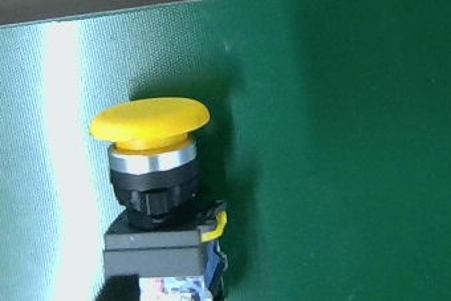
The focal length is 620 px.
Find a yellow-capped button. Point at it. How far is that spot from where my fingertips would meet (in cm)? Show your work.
Where the fingertips would meet: at (325, 285), depth ≈ 16.0 cm
Yellow-capped button: at (146, 126), depth ≈ 20.4 cm
Forward = object depth - fingertip depth = 20.4 - 16.0 = 4.4 cm
Right of the fingertips ≈ -5.6 cm
Down from the fingertips ≈ -3.7 cm
Total distance = √(forward² + right² + down²) = √(4.4² + (-5.6)² + (-3.7)²) = 8.0 cm
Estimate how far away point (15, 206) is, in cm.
23.4
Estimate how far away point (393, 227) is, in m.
0.223
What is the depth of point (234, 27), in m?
0.219
